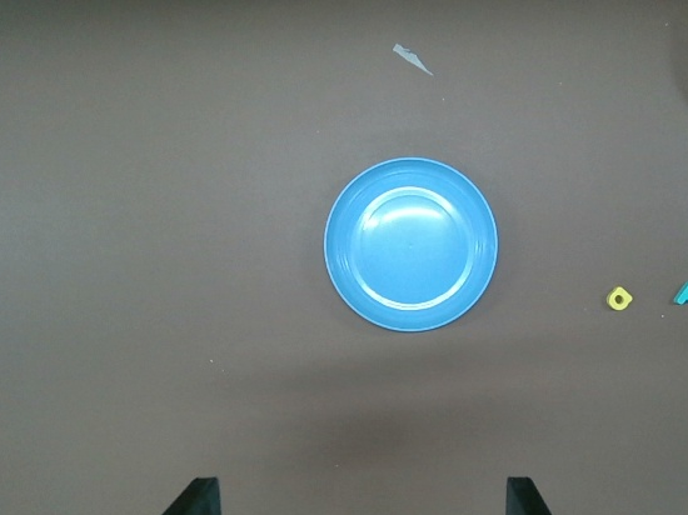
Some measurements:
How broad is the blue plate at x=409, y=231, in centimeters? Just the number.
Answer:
20
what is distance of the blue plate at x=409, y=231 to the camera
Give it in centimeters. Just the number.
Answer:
57
